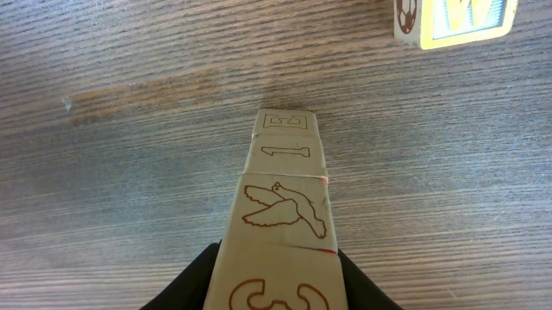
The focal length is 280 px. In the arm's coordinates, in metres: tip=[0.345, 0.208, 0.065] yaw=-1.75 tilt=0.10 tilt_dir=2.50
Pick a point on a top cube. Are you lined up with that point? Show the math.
Top cube: at (276, 288)
Spot straight below the gripper: (279, 150)
Offset right in the picture ~ 0.002 m
Offset up in the picture ~ 0.021 m, after correcting for the viewing angle (in raw pixels, the point is below the landing spot)
Picture right, in the arm's axes = (cos(yaw), sin(yaw)) = (cos(-1.75), sin(-1.75)) = (-0.178, -0.984)
Picture up, in the arm's axes = (-sin(yaw), cos(yaw)) = (0.984, -0.178)
Move = offset right * picture right + offset up * picture up = 0.002 * (-0.178, -0.984) + 0.021 * (0.984, -0.178) = (0.020, -0.006) m
New position = tip + move = (0.345, 0.208) + (0.020, -0.006) = (0.365, 0.202) m
Distance to move = sqrt(0.020**2 + (-0.006)**2) = 0.021 m
Lined up (within 0.02 m)? 0.021 >= 0.02, so no
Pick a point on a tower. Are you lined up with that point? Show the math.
Tower: at (285, 207)
Spot straight below the gripper: (279, 150)
Offset right in the picture ~ 0.003 m
Offset up in the picture ~ 0.022 m, after correcting for the viewing angle (in raw pixels, the point is below the landing spot)
Picture right, in the arm's axes = (cos(yaw), sin(yaw)) = (cos(-1.75), sin(-1.75)) = (-0.178, -0.984)
Picture up, in the arm's axes = (-sin(yaw), cos(yaw)) = (0.984, -0.178)
Move = offset right * picture right + offset up * picture up = 0.003 * (-0.178, -0.984) + 0.022 * (0.984, -0.178) = (0.021, -0.007) m
New position = tip + move = (0.345, 0.208) + (0.021, -0.007) = (0.366, 0.201) m
Distance to move = sqrt(0.021**2 + (-0.007)**2) = 0.022 m
Lined up (within 0.02 m)? 0.022 >= 0.02, so no
